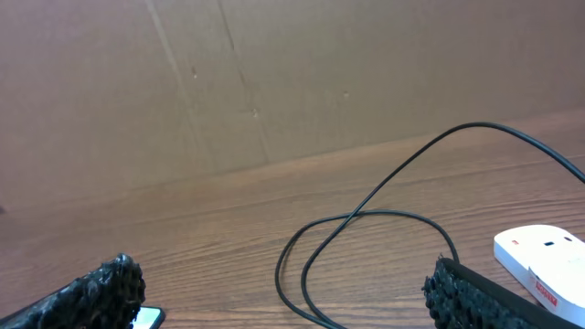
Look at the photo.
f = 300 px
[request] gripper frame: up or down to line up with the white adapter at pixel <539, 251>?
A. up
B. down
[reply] B
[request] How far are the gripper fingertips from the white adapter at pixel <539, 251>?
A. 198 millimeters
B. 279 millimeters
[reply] B
